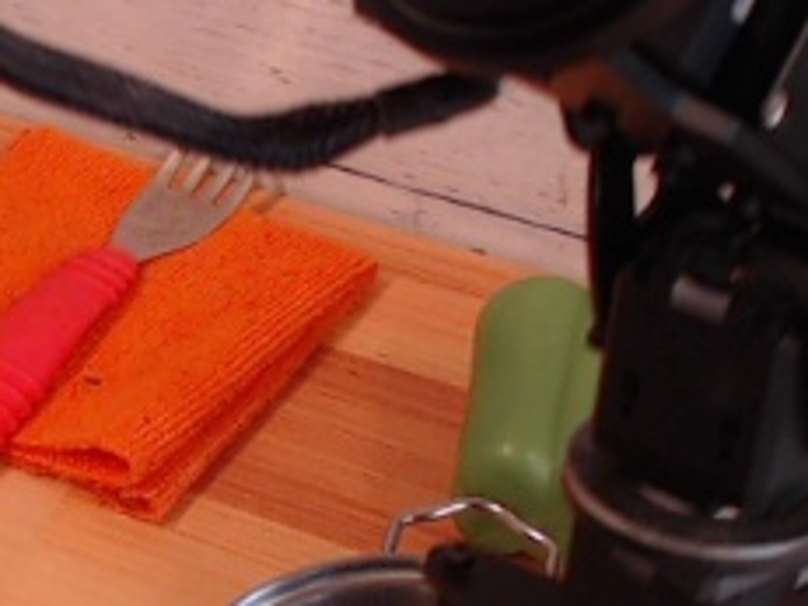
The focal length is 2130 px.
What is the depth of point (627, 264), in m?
0.294
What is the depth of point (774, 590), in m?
0.313
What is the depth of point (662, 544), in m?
0.299
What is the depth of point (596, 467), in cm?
31.0
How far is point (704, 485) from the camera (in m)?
0.299
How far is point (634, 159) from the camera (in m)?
0.297
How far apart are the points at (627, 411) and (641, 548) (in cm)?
2.0
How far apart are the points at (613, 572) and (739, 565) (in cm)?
2.5
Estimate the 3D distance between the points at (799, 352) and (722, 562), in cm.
3.2
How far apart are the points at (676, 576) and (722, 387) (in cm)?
3.1
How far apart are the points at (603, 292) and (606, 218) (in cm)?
1.3
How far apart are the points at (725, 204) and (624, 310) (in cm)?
2.4
